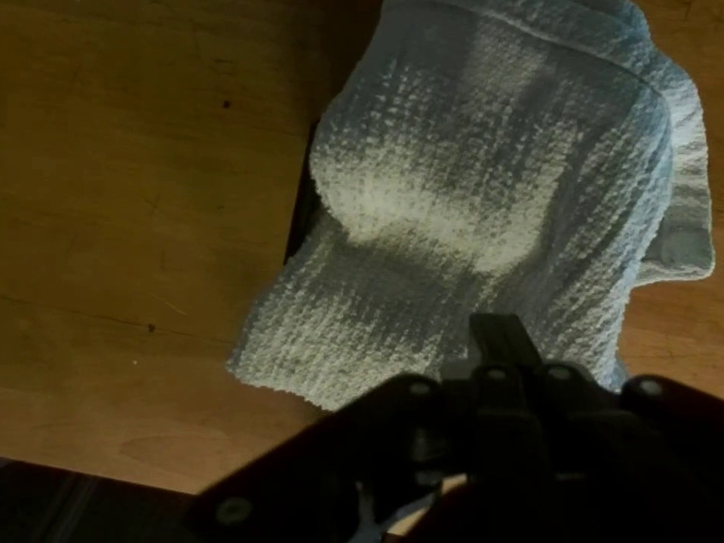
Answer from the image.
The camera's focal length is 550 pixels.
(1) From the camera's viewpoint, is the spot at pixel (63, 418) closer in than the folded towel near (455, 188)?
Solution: Nope
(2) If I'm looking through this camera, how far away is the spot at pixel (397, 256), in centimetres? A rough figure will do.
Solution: Close to 21 cm.
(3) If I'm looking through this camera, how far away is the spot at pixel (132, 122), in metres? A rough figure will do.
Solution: 0.35 m, roughly.
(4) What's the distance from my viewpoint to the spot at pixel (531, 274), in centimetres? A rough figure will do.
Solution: 20 cm from the camera.
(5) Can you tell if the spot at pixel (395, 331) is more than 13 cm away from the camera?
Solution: Yep
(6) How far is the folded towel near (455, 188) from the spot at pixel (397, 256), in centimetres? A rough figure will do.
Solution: About 4 cm, straight-line.
